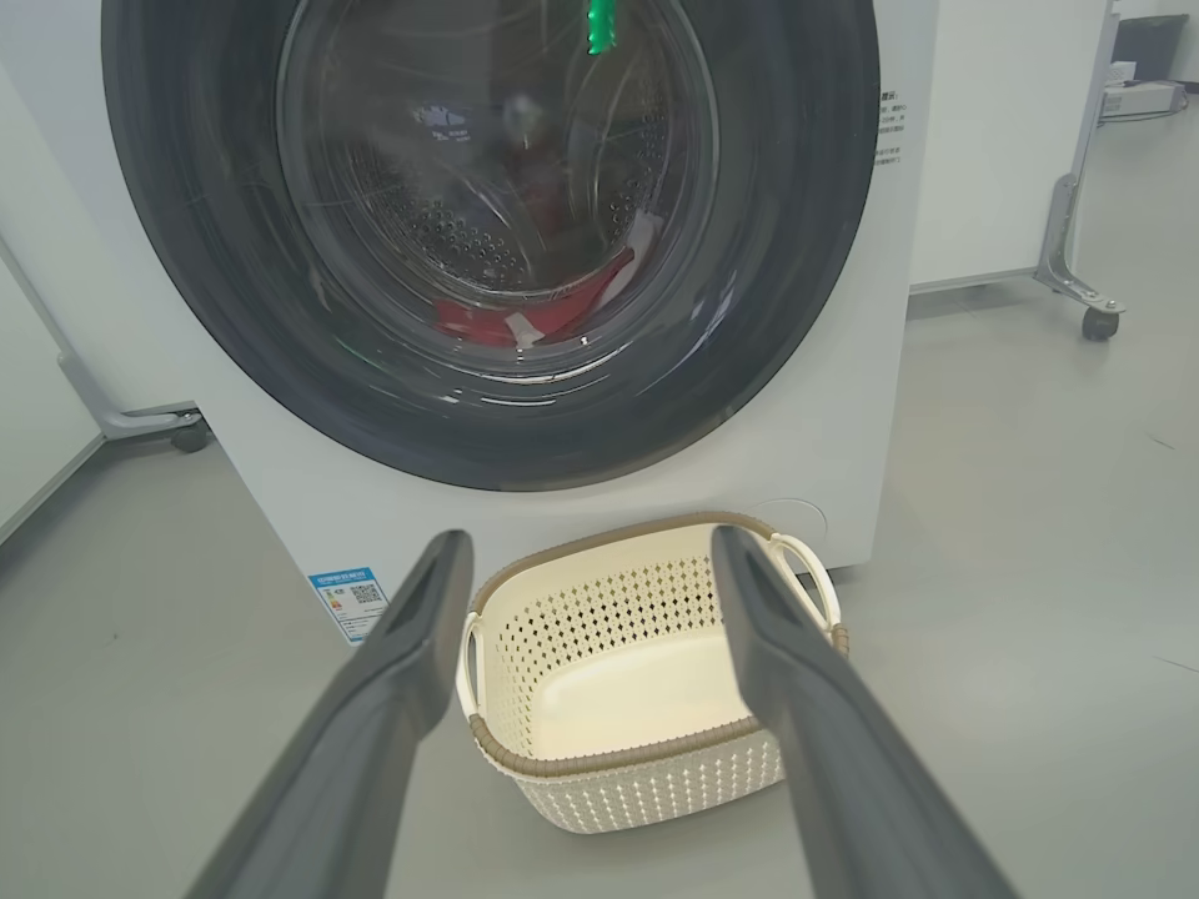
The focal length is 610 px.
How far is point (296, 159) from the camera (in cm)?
40.3
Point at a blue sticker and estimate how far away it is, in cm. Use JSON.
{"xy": [351, 594], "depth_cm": 62.0}
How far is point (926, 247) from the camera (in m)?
1.029
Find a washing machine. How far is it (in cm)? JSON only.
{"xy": [507, 229], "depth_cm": 48.1}
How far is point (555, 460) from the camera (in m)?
0.488
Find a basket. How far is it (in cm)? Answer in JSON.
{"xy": [557, 647], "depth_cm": 58.3}
